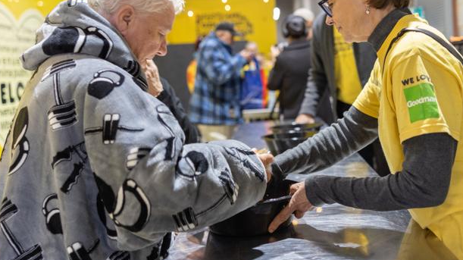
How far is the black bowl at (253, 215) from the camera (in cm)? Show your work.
Opposite edges: (219, 236), (295, 181)
Actual size ≈ 23.4 cm
Size in the image = √((295 - 219)² + (236 - 181)²) = 94 px
Focal length ≈ 530 px
Distance = focal length · actual size / size in the image = 530 · 23.4 / 94 = 131.9 cm
